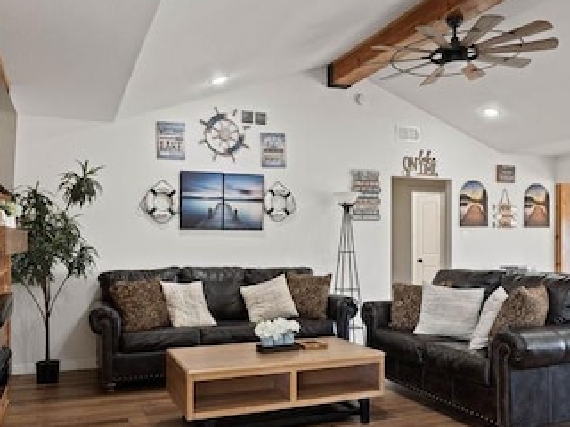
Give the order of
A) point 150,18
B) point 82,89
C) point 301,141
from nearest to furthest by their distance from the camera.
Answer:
point 150,18
point 82,89
point 301,141

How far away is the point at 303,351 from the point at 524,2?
3213mm

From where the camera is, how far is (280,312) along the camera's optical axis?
5.05m

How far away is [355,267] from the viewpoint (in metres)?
6.38

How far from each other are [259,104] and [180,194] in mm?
1311

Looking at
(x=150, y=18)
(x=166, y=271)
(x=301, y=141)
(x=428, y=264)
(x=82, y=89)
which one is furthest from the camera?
(x=428, y=264)

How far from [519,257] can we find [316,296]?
355cm

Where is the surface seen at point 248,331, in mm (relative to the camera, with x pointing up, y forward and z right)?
(-1021, 4678, -315)

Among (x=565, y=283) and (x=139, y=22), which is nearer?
(x=139, y=22)

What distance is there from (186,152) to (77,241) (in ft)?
4.87

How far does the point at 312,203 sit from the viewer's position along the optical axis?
620cm

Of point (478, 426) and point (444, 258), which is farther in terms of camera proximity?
point (444, 258)

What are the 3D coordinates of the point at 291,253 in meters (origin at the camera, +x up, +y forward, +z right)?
(-0.45, 6.06, 0.06)

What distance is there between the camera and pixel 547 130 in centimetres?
656

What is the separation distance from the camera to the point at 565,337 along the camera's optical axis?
127 inches

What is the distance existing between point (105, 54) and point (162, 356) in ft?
7.43

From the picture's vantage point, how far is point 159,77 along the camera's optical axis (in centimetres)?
431

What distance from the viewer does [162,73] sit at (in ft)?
13.9

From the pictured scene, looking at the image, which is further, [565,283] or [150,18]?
[565,283]

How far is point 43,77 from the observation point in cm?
395

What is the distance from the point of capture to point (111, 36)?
3194 millimetres

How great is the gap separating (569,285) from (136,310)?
3.21 m

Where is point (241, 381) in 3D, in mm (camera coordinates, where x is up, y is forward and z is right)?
(-1106, 3546, -288)
